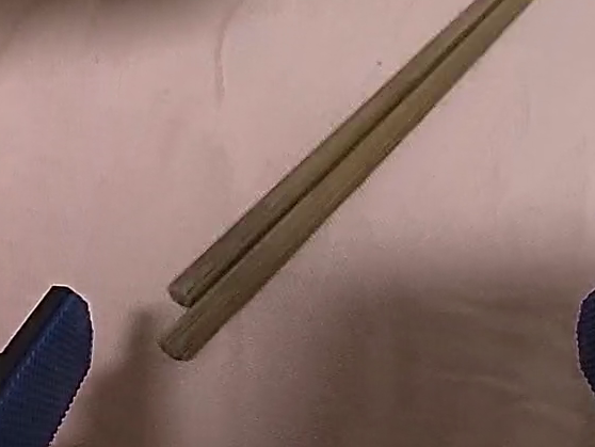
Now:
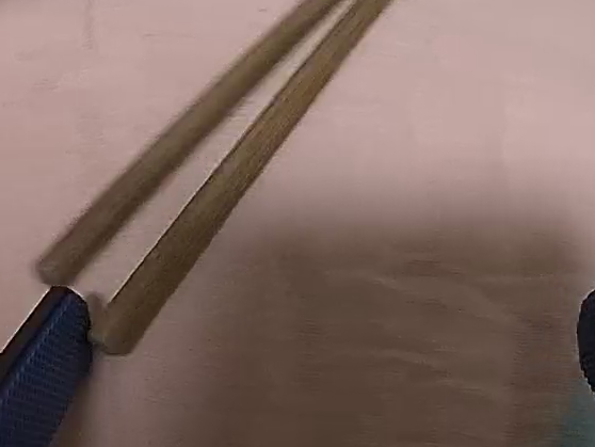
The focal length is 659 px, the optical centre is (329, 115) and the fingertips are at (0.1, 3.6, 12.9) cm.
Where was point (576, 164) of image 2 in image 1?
out of view
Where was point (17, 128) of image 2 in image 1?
[152, 161]
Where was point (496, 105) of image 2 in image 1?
[578, 160]
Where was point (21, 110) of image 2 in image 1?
[156, 145]
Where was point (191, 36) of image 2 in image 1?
[313, 86]
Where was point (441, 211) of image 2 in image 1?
[523, 256]
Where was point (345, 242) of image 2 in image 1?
[432, 280]
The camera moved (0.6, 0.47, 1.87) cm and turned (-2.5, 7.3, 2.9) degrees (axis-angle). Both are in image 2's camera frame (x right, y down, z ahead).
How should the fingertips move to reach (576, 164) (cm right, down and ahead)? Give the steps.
Same point in image 1: out of view, so can't triangulate
Depth ≈ 16.3 cm
Right of the camera ≈ 6.4 cm
Down from the camera ≈ 1.3 cm
From the fingertips = (right, down, depth) - fingertips = (6.4, 1.3, 16.3) - (0.1, 3.6, 12.9) = (6.3, -2.3, 3.4) cm
Between the fingers? no
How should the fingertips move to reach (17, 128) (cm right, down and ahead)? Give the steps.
Same point in image 1: (152, 161)
Lens distortion: too large to triangulate
Depth ≈ 14.2 cm
Right of the camera ≈ -7.3 cm
Down from the camera ≈ 0.3 cm
From the fingertips = (right, down, depth) - fingertips = (-7.3, 0.3, 14.2) - (0.1, 3.6, 12.9) = (-7.4, -3.3, 1.3) cm
Between the fingers? no
